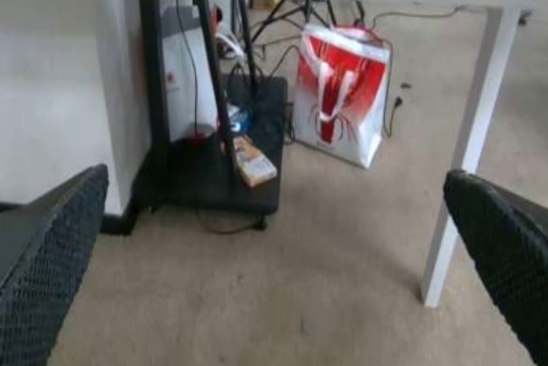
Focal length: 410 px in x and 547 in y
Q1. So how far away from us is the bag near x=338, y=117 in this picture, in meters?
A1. Approx. 1.334 meters

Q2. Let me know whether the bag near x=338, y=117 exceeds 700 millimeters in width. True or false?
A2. False

